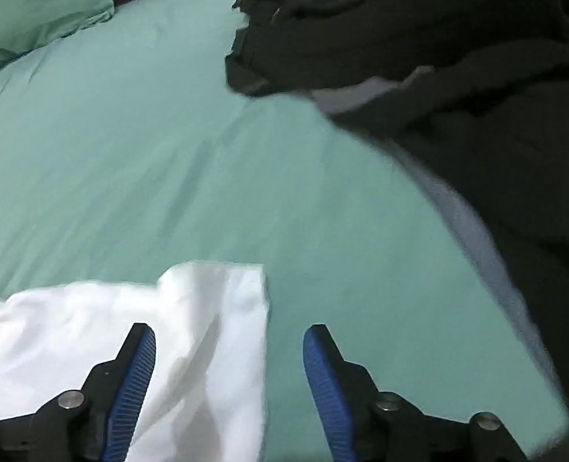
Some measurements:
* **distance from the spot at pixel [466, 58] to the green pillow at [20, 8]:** 104.2cm.
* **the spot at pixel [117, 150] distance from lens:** 27.1cm.
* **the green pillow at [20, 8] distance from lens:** 60.9cm.
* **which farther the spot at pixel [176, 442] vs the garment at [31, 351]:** The garment at [31, 351].
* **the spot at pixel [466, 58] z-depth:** 17.9cm.
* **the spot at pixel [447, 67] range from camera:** 18.7cm.
